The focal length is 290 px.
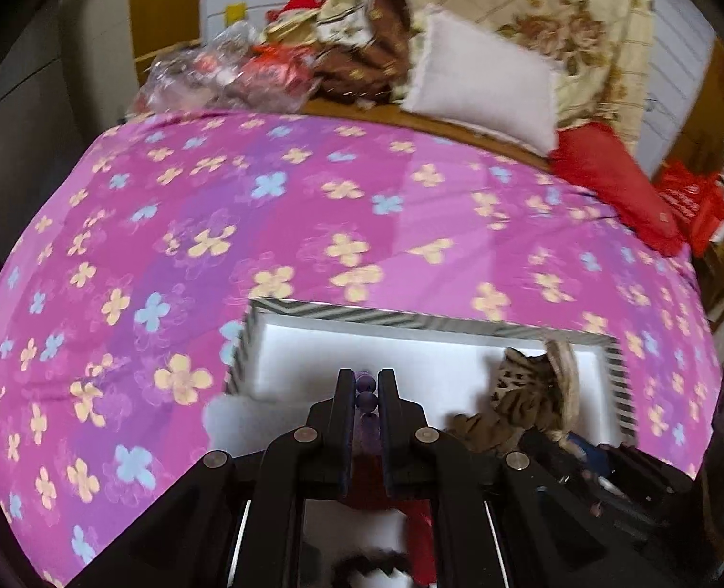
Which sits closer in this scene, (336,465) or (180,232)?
(336,465)

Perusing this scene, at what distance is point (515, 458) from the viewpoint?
0.204ft

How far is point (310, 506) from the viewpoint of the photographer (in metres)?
0.148

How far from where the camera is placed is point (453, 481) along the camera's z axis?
59 mm

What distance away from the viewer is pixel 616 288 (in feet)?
0.982

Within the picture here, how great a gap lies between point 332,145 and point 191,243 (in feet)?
0.785

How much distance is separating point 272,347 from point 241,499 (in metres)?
0.149

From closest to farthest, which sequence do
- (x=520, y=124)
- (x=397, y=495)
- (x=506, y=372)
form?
1. (x=397, y=495)
2. (x=506, y=372)
3. (x=520, y=124)

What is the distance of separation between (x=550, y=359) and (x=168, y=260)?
33.0 cm

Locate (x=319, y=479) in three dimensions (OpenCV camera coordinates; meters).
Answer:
(-0.011, 0.048, 0.065)

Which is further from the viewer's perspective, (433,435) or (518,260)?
(518,260)

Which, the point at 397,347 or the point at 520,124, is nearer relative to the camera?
the point at 397,347

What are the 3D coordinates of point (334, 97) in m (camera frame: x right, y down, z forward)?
(-0.065, -0.450, 0.561)

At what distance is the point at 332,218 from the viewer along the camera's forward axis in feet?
0.965

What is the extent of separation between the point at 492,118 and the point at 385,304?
588 millimetres

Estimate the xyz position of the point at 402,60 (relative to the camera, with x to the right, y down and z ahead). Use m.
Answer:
(0.091, -0.545, 0.520)

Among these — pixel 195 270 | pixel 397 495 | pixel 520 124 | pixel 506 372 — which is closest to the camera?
pixel 397 495

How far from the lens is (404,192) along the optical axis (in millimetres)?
332

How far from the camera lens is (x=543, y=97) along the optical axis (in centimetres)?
52.6

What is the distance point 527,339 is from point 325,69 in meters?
0.658

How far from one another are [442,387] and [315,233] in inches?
7.16

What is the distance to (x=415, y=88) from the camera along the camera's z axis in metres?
0.554

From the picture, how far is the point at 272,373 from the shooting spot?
19.5 centimetres
